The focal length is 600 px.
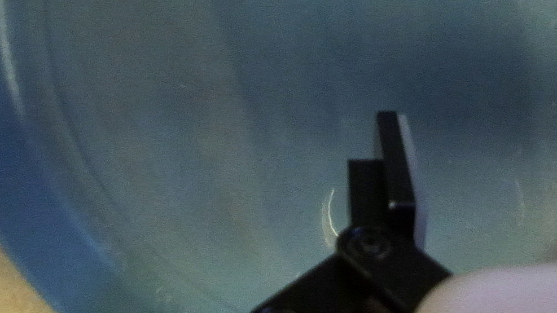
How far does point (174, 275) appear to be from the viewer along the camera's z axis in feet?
0.65

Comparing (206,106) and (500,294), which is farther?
(206,106)

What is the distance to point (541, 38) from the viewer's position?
0.16m

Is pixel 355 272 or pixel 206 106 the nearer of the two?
pixel 355 272

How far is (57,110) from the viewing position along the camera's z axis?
18.4 cm

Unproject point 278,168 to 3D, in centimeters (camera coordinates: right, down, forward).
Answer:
(0.0, 0.3, 18.1)

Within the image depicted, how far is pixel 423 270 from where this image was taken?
0.10 m

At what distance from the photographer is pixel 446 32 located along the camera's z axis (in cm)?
16.0

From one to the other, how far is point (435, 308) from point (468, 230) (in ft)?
0.36

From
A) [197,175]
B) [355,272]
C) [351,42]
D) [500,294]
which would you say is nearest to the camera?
[500,294]

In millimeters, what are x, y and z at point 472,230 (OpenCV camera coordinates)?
(60, 23, 179)

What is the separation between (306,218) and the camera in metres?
0.19

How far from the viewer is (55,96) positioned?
0.598 ft

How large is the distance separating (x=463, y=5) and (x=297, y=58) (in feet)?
0.16

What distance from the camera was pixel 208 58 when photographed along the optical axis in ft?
0.57

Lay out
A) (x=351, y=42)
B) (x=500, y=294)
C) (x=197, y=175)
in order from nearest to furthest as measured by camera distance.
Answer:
(x=500, y=294), (x=351, y=42), (x=197, y=175)

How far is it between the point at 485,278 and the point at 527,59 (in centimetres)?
10.0

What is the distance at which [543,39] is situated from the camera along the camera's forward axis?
156 mm

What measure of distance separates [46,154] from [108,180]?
0.76 inches

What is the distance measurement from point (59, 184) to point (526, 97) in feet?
0.46

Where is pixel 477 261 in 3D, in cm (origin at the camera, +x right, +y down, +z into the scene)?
(6.2, 3.3, 18.3)

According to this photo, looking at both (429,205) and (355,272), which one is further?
(429,205)

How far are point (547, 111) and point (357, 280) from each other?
0.10 metres
